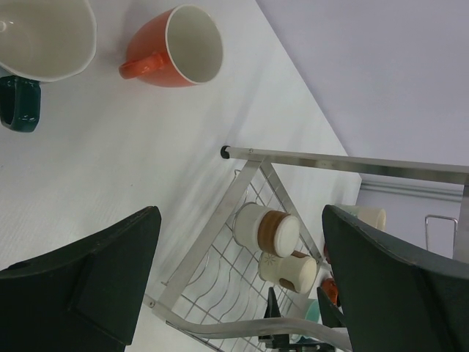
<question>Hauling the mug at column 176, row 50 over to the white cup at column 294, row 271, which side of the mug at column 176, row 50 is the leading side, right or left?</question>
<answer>Right.</answer>
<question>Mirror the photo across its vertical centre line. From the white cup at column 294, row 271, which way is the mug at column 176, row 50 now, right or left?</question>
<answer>Right.</answer>
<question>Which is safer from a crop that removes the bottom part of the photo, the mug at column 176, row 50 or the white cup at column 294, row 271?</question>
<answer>The mug.</answer>
